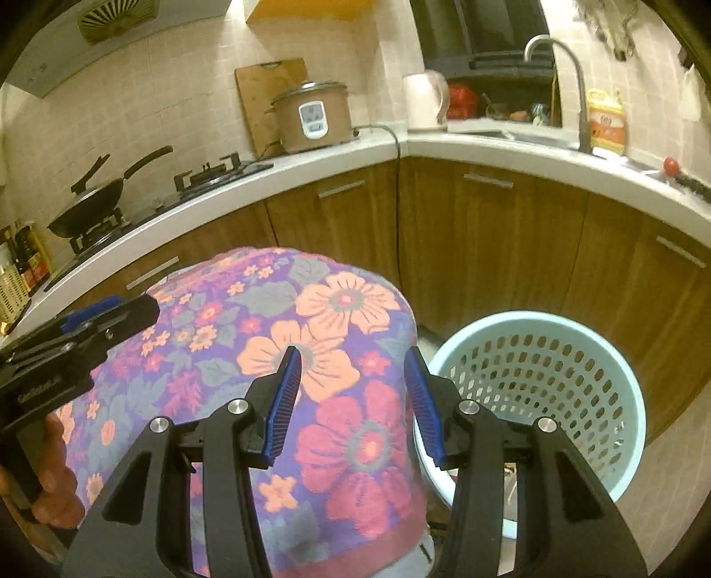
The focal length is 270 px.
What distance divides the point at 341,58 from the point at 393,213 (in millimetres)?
931

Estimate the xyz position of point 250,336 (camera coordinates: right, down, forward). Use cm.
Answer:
(-11.3, 5.1, 27.9)

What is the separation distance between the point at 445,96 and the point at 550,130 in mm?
452

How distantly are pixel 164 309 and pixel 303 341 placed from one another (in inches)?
11.07

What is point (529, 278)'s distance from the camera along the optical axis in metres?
0.60

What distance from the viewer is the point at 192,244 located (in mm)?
513

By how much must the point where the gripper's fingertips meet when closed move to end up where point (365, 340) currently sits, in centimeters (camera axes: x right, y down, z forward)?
(0.9, 1.0, 11.6)

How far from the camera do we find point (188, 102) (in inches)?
29.24

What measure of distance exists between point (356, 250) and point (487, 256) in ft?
1.22

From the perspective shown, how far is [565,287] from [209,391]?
2.318ft

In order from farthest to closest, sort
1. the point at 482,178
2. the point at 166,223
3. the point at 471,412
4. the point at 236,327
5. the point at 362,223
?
the point at 362,223 > the point at 482,178 > the point at 166,223 > the point at 236,327 > the point at 471,412

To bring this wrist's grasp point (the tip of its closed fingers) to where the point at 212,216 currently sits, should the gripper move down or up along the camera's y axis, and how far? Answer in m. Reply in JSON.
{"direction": "up", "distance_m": 0.190}

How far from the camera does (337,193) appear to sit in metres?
0.67

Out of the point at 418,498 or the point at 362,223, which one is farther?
the point at 362,223

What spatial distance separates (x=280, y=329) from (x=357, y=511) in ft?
0.64

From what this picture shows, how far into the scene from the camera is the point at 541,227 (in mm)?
508

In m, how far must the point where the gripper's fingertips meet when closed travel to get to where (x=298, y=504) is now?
0.11

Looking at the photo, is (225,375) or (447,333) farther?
(447,333)

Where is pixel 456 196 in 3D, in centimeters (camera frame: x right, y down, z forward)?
(27.6, -25.3, 68.1)

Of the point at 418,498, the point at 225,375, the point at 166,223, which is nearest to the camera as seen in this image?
the point at 418,498

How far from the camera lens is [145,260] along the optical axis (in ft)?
1.50

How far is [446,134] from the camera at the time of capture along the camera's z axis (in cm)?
71.3

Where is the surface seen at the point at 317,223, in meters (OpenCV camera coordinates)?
(-0.097, -0.166, 0.677)

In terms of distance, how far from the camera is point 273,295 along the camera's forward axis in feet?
1.10

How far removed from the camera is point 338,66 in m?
0.99

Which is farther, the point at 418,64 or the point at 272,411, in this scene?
the point at 418,64

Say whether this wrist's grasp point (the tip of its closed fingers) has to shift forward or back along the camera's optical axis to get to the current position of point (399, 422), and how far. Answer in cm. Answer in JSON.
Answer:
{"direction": "forward", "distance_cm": 5.6}
